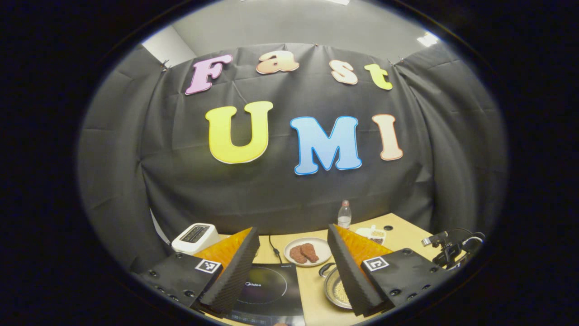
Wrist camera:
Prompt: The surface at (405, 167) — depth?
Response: Around 28.4 inches

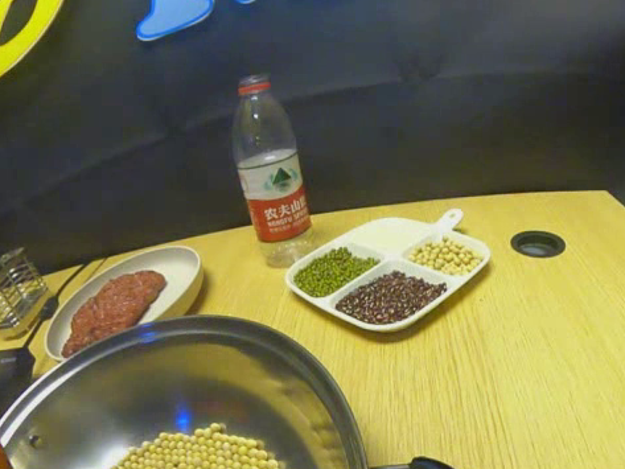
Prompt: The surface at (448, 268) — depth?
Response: Around 14.2 inches

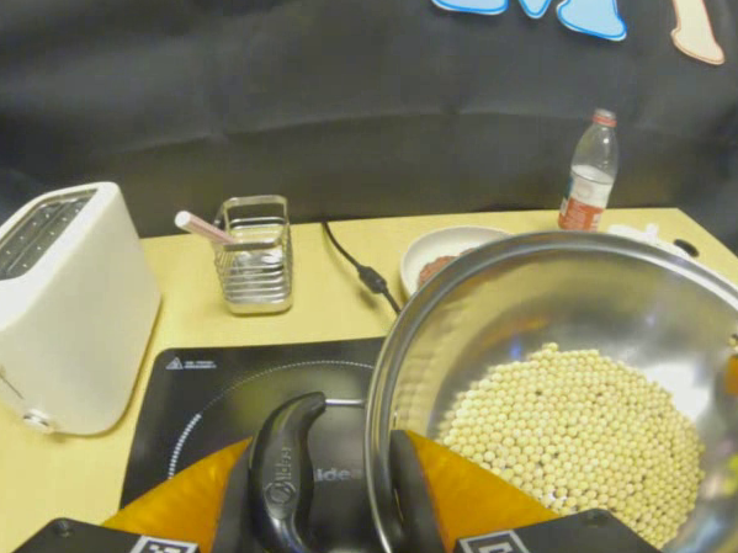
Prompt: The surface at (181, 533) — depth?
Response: Around 2.8 inches

